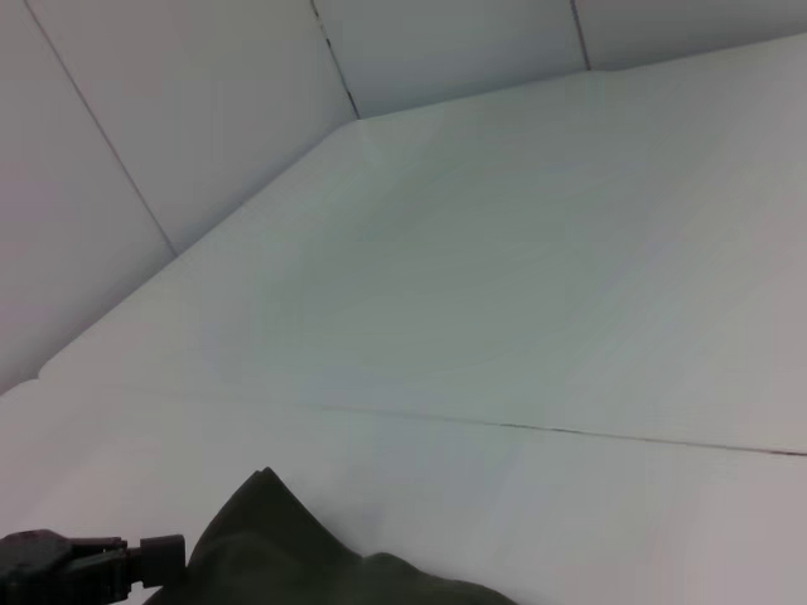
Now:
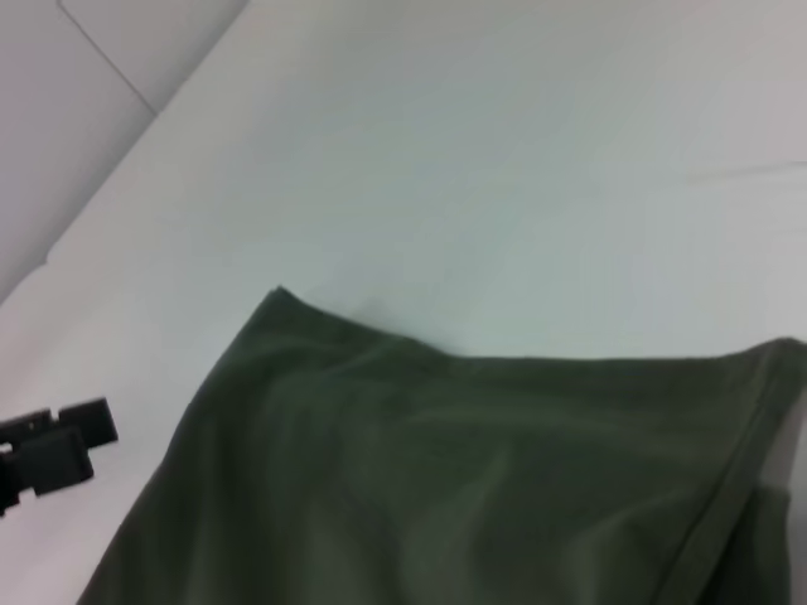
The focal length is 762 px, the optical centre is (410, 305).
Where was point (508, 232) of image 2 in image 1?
[485, 449]
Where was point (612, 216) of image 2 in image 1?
[580, 456]
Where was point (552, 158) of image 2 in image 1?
[535, 386]
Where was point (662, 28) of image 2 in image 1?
[645, 289]
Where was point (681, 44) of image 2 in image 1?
[660, 309]
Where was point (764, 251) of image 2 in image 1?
[710, 524]
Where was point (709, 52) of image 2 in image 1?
[683, 322]
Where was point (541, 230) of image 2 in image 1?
[515, 454]
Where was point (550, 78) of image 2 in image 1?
[542, 310]
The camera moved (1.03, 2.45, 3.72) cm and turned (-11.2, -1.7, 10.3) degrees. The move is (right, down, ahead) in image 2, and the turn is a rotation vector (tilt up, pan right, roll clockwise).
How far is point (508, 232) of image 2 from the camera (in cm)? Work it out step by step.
Same point in image 1: (485, 449)
Lens distortion: small
Corrected for the turn = (485, 449) rotated by (11.2, 1.7, -10.3) degrees = (518, 282)
Shift in y = 282 - 232 = 50 px
Pixels from centre = 282 - 305 = -23 px
Depth = (focal length × move down - pixels from centre × move ahead) / shift = (762 × 2.45 - (-23) × 3.72) / 50 = (1866.9 - (-85.56)) / 50 = 1952.46 / 50 = 39.0 cm
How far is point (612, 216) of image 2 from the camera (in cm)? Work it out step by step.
Same point in image 1: (580, 456)
Lens distortion: small
Corrected for the turn = (580, 456) rotated by (11.2, 1.7, -10.3) degrees = (612, 272)
Shift in y = 272 - 216 = 56 px
Pixels from centre = 272 - 305 = -33 px
Depth = (focal length × move down - pixels from centre × move ahead) / shift = (762 × 2.45 - (-33) × 3.72) / 56 = (1866.9 - (-122.76)) / 56 = 1989.66 / 56 = 35.5 cm
